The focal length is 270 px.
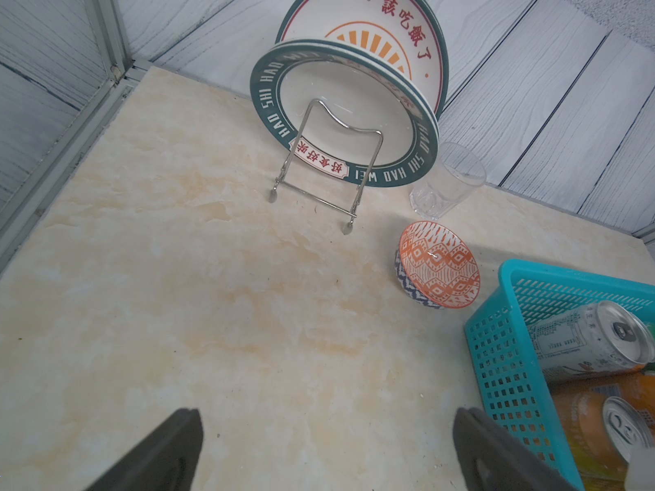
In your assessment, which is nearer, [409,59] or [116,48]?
[409,59]

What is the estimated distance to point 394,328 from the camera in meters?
0.339

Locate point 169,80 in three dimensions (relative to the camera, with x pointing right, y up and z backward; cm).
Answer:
(-24.1, 23.5, -42.2)

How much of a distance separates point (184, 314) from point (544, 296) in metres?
0.437

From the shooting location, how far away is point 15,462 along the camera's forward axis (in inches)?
7.23

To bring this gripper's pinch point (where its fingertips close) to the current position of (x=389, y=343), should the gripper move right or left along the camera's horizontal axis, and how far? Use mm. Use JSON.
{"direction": "right", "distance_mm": 77}

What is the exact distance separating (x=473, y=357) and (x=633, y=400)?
5.38 inches

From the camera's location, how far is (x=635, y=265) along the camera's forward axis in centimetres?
61.5

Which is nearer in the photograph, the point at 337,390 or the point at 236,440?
the point at 236,440

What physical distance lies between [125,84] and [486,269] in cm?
61.4

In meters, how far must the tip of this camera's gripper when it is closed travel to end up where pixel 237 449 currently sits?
0.193

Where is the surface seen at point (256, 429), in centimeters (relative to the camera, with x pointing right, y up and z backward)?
(-6.5, -15.7, -24.1)

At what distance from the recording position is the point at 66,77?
35.7 cm

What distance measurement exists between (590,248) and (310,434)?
2.192ft

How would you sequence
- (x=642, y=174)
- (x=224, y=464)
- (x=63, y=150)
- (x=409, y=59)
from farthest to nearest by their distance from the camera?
(x=642, y=174) → (x=63, y=150) → (x=409, y=59) → (x=224, y=464)

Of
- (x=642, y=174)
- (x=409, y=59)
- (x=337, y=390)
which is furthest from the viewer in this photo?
(x=642, y=174)

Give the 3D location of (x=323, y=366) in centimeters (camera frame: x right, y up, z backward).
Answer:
(-0.4, -12.2, -28.9)

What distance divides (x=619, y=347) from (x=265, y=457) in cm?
36.3

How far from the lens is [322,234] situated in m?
0.373

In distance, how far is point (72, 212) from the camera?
280mm

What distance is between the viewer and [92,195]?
29.7 centimetres

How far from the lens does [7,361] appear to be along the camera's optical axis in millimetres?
208

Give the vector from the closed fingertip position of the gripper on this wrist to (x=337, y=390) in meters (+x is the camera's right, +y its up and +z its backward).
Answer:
(0.013, -0.088, -0.188)

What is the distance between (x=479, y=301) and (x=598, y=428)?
0.626ft

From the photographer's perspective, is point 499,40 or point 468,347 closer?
point 468,347

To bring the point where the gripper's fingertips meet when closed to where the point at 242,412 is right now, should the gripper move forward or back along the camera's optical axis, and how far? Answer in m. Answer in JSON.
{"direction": "forward", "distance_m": 0.151}

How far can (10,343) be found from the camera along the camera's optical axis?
214mm
